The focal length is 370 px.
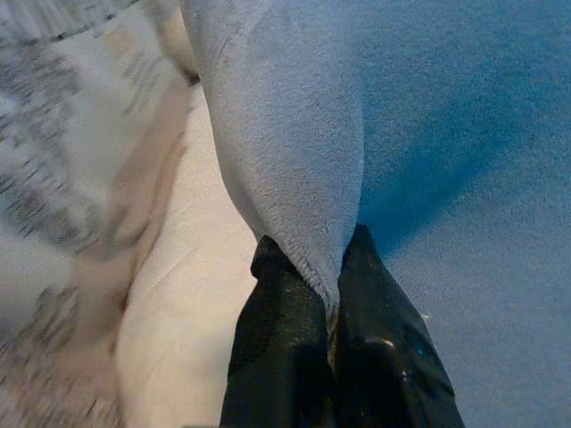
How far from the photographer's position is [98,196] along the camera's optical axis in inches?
16.43

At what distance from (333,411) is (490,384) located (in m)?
0.05

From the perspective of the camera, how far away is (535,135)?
9.7 centimetres

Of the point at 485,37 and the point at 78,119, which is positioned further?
the point at 78,119

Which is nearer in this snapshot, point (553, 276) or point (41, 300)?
point (553, 276)

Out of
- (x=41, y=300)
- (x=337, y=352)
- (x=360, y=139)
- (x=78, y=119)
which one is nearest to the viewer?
(x=337, y=352)

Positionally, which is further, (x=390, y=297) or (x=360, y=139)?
(x=360, y=139)

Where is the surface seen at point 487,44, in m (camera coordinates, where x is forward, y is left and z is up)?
(0.087, -0.047, 0.041)

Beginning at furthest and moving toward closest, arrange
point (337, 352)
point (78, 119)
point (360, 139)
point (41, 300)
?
point (78, 119) > point (41, 300) > point (360, 139) > point (337, 352)

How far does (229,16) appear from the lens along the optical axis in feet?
0.30

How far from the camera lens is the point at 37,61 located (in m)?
0.38

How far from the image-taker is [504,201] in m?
0.10

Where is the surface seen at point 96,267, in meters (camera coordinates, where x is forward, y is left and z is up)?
(0.374, 0.202, -0.057)

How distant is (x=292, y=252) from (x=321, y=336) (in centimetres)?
1.6

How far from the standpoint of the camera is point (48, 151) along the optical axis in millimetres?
353

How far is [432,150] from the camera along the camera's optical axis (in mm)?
94

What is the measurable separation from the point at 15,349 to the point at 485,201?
0.974 ft

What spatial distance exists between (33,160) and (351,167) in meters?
0.35

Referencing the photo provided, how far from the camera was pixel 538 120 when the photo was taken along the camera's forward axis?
0.315 feet

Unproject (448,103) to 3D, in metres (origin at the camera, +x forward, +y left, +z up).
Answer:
(0.091, -0.040, 0.028)

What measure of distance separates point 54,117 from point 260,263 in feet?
1.36

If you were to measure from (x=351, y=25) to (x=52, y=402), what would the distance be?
30.8cm

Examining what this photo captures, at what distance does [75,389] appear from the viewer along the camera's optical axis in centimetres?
28.5
